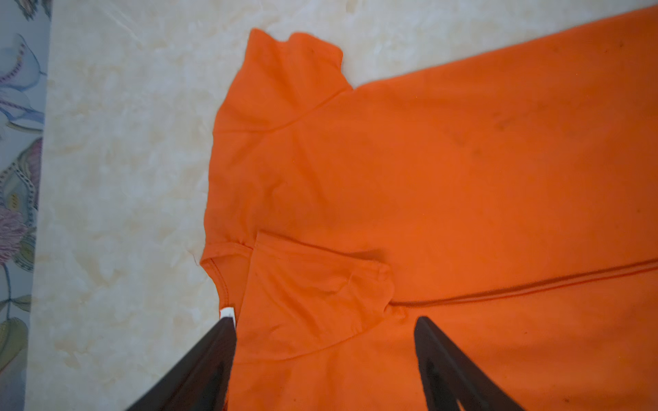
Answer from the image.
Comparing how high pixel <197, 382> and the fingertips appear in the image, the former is lower.
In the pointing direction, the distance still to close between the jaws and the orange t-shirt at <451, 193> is 14 centimetres.
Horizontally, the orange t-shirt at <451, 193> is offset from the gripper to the right.
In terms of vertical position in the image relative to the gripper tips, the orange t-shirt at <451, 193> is further up.
